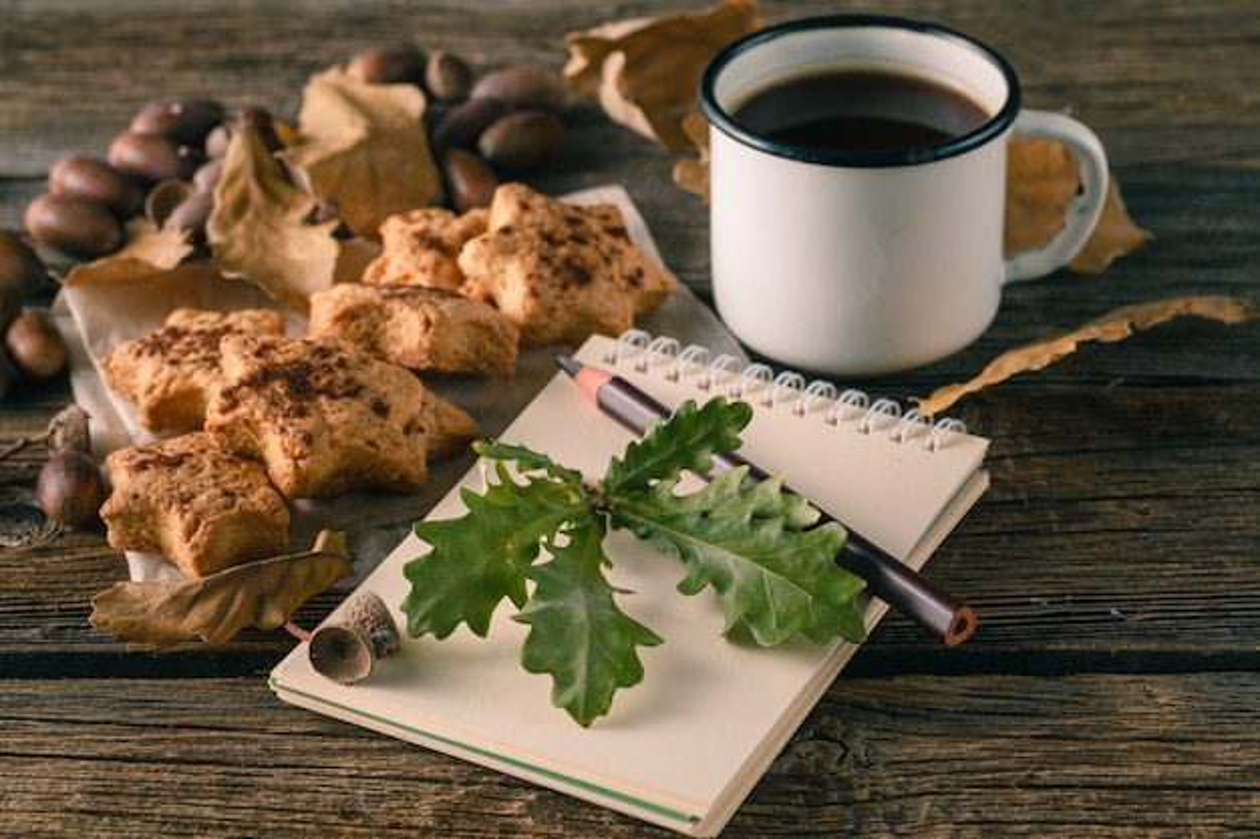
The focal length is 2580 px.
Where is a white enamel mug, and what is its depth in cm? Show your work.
Location: (874, 210)
Edges: (713, 254), (1095, 137)
Apparent span = sqrt((1095 - 713)^2 + (254 - 137)^2) = 400 px
Physical span: about 11.5 cm
Distance = focal length * physical span / apparent span = 2580 * 11.5 / 400 = 74.2 cm
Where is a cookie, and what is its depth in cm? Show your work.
Location: (560, 268)
Edges: (467, 242), (667, 298)
Apparent span = sqrt((667 - 467)^2 + (298 - 242)^2) = 208 px
Physical span: about 6.2 cm
Distance = focal length * physical span / apparent span = 2580 * 6.2 / 208 = 76.9 cm
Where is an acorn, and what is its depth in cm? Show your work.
Location: (71, 487)
Edges: (65, 449), (77, 526)
Apparent span = sqrt((77 - 65)^2 + (526 - 449)^2) = 78 px
Physical span: about 2.2 cm
Distance = focal length * physical span / apparent span = 2580 * 2.2 / 78 = 72.8 cm
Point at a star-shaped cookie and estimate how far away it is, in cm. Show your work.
Location: (331, 417)
Edges: (220, 391), (465, 447)
Apparent span = sqrt((465 - 220)^2 + (447 - 391)^2) = 251 px
Physical span: about 7.0 cm
Distance = focal length * physical span / apparent span = 2580 * 7.0 / 251 = 72.0 cm
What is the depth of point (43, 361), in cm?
78.4
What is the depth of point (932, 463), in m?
0.705
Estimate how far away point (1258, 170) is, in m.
0.866
